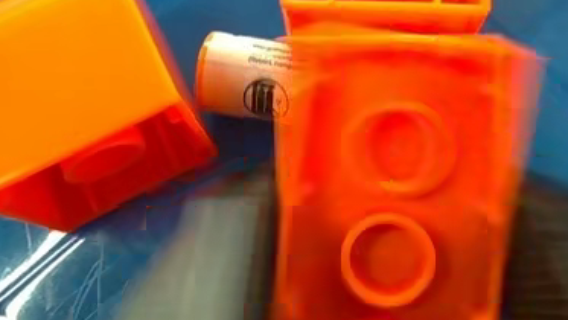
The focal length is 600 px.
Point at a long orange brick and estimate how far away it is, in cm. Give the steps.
Pixel: (393, 253)
Edges: (279, 259), (501, 273)
Apparent span = √((501 − 279)² + (273 − 259)²) = 222 px
Real span ≈ 2.9 cm
Distance from the camera = focal length × real span / apparent span = 600 × 2.9 / 222 = 7.8 cm
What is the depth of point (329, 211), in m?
0.080
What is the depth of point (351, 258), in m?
0.078
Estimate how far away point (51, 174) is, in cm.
8.8
